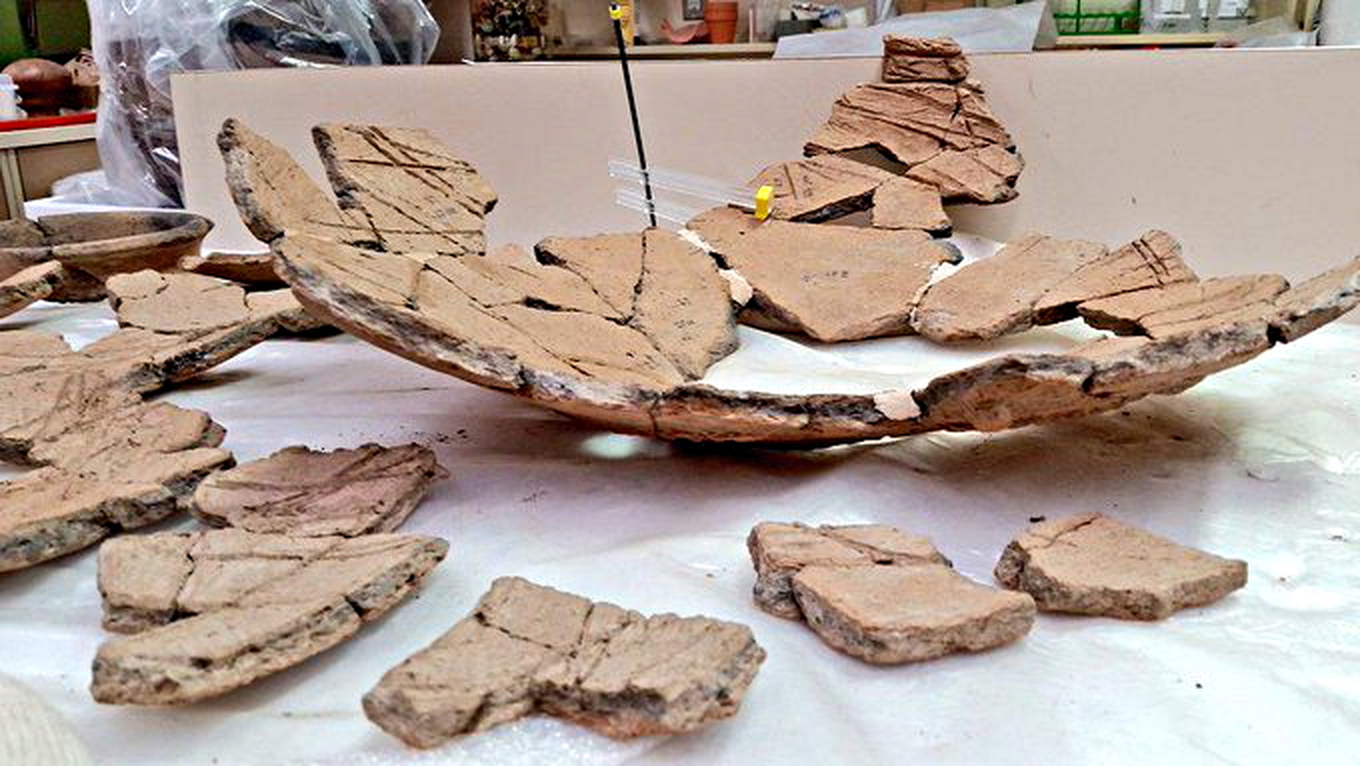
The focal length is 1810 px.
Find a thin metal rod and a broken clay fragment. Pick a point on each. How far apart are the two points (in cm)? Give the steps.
Thin metal rod: pixel (635, 119), depth ≈ 112.0 cm
Broken clay fragment: pixel (565, 671), depth ≈ 66.9 cm
Offset in the image plane ≈ 27.0 cm
Depth offset = 112.0 − 66.9 = 45.1 cm
Total distance = √(offset in the image plane² + depth offset²) = √(27.0² + 45.1²) = 52.6 cm
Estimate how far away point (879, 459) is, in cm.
81.6
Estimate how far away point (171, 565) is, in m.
0.721
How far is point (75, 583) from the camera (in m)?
0.743
